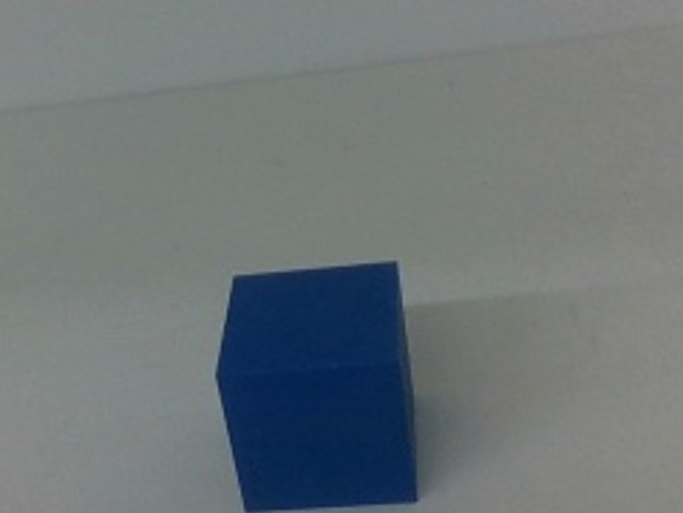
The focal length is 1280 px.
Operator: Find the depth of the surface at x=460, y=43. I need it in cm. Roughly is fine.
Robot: 64cm
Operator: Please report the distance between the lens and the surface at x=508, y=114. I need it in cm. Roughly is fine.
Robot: 57cm
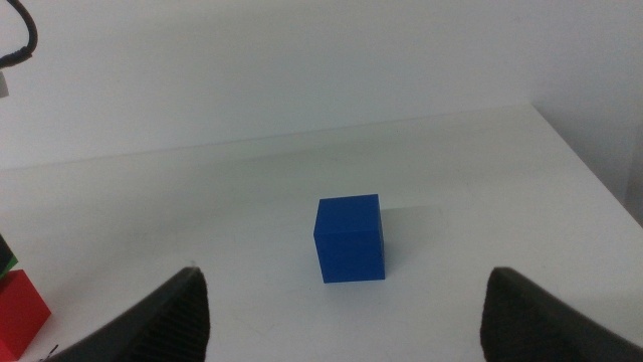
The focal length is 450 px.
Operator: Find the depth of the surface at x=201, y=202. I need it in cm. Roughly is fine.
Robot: 52cm
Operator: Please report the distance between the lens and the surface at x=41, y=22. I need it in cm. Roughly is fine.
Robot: 60cm
